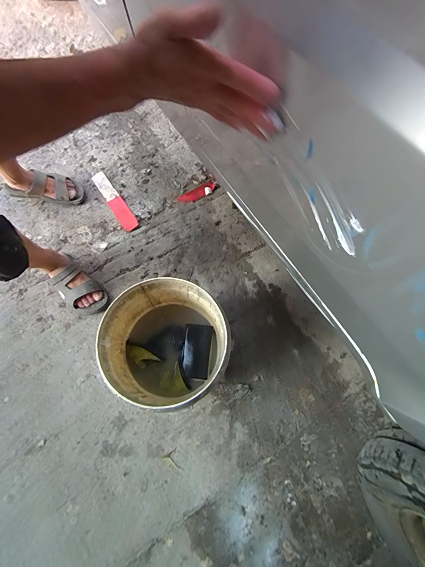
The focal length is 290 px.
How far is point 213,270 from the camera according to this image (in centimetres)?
89.2

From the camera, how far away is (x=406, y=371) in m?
0.32

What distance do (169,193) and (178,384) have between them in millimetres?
660

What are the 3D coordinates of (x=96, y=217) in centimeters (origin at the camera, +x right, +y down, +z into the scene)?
(-40.0, -22.7, 98.1)

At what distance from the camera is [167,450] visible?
27.95 inches

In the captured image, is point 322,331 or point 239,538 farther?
point 322,331

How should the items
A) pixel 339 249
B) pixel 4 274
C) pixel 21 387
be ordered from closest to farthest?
pixel 339 249 → pixel 4 274 → pixel 21 387

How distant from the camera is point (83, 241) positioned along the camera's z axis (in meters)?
0.95

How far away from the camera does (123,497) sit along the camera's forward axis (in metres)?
0.67

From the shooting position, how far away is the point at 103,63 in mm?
278

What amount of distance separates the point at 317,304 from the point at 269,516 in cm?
53.4

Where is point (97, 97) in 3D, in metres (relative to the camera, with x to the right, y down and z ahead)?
(-0.119, -0.191, 0.295)

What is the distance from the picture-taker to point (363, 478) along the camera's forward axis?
0.58 meters

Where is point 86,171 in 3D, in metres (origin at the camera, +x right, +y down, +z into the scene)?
(-0.471, -0.420, 1.070)

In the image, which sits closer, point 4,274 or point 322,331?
point 4,274

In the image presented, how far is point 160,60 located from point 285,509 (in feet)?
2.85

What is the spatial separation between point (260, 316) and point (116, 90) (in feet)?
2.18

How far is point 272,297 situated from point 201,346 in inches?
10.90

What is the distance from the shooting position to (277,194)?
1.245ft

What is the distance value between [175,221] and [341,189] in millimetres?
773

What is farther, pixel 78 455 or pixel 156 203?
pixel 156 203

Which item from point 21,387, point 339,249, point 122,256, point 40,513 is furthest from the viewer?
point 122,256

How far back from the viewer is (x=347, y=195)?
0.26 m
